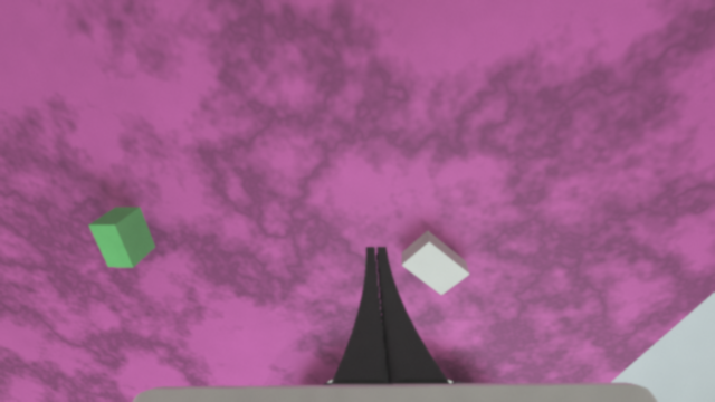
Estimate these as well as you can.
how far left right up down to get on the block at (435, 262)
I need it in cm. Leave out the unit. Count left and up as positive.
Answer: -4.5, -5.0
Is the gripper currently to the right of the block at (123, 236), so that it must move left?
Answer: Yes.
How far in front of the end effector tip, along its axis, is the block at (123, 236) in cm? Leave out the unit.
Answer: 6.7
How far must the jaws travel forward to reach the level of the block at (435, 262) in cm? Leave out the unit.
Answer: 5.1
Horizontal and vertical move so the jaws point at the surface at (172, 39) in cm? Leave out the unit. Positive means left and up.
Answer: 11.5, 8.5
